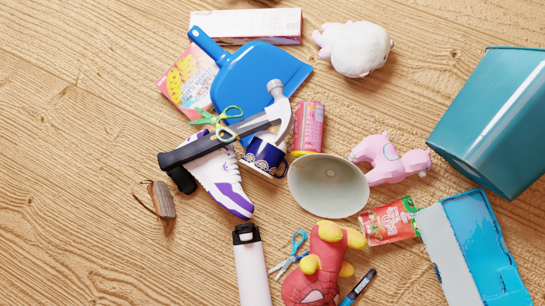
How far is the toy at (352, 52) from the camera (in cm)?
86.2
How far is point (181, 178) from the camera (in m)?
0.902
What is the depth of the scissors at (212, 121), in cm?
82.8
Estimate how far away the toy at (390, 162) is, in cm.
82.8
